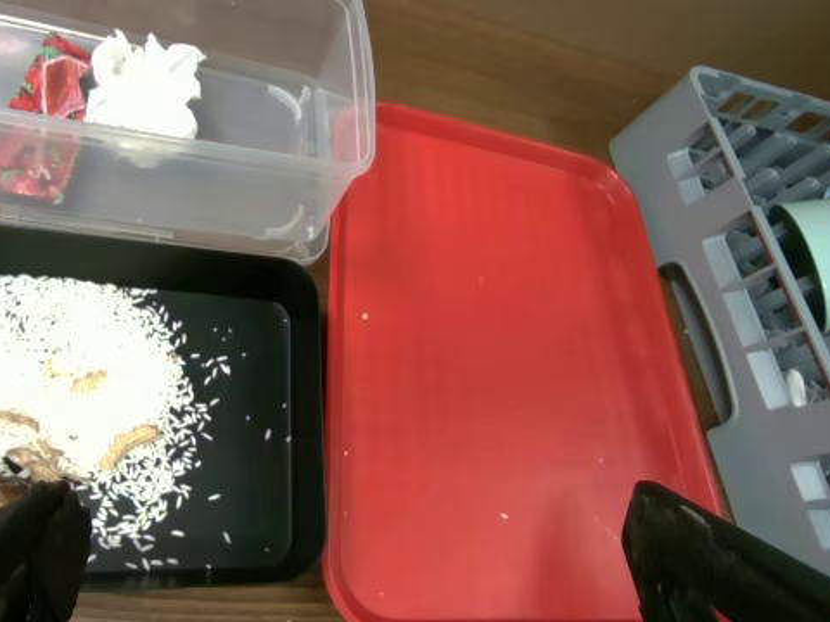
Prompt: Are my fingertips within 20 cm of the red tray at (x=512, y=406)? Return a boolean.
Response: False

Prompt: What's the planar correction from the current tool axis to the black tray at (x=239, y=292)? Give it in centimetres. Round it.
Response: Left by 8 cm; down by 8 cm

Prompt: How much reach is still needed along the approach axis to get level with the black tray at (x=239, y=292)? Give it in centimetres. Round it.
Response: About 27 cm

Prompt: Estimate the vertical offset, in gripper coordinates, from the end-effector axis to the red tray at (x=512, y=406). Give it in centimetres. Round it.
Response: Down by 16 cm

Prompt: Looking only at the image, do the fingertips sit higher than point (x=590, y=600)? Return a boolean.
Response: True

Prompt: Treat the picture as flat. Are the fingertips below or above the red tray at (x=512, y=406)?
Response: Below

